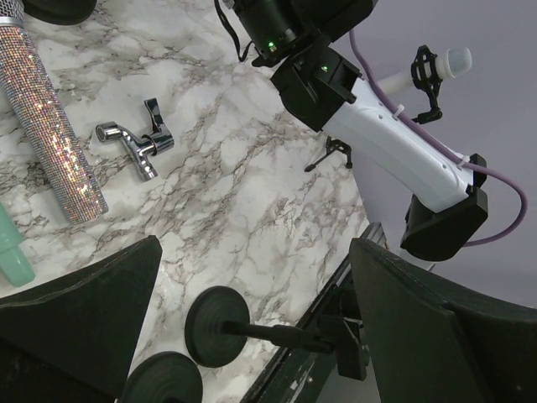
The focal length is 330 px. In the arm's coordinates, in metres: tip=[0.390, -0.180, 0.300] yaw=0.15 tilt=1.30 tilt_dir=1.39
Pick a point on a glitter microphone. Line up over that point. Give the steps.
Glitter microphone: at (25, 80)
Going straight down, the gripper lands at: (56, 274)
Gap right in the picture ≈ -0.064 m
Gap up in the picture ≈ 0.168 m
Picture right, in the arm's axes = (cos(yaw), sin(yaw)) = (cos(0.15), sin(0.15)) = (0.989, 0.149)
Picture up, in the arm's axes = (-sin(yaw), cos(yaw)) = (-0.149, 0.989)
Move = gap right × picture right + gap up × picture up = -0.064 × (0.989, 0.149) + 0.168 × (-0.149, 0.989) = (-0.088, 0.157) m
Target = tip + move = (0.390, -0.180) + (-0.088, 0.157) = (0.302, -0.023) m
Length of the move = √((-0.088)² + 0.157²) = 0.180 m
Lined up to begin with (within 0.02 m)? 0.180 ≥ 0.02, so no
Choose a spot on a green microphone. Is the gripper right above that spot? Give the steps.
Green microphone: at (15, 268)
Going straight down, the gripper lands at: (56, 274)
Gap right in the picture ≈ -0.038 m
Gap up in the picture ≈ 0.003 m
Picture right, in the arm's axes = (cos(yaw), sin(yaw)) = (cos(0.15), sin(0.15)) = (0.989, 0.149)
Picture up, in the arm's axes = (-sin(yaw), cos(yaw)) = (-0.149, 0.989)
Move = gap right × picture right + gap up × picture up = -0.038 × (0.989, 0.149) + 0.003 × (-0.149, 0.989) = (-0.038, -0.003) m
Target = tip + move = (0.390, -0.180) + (-0.038, -0.003) = (0.352, -0.183) m
Length of the move = √((-0.038)² + (-0.003)²) = 0.038 m
Lined up (within 0.02 m)? 0.038 ≥ 0.02, so no
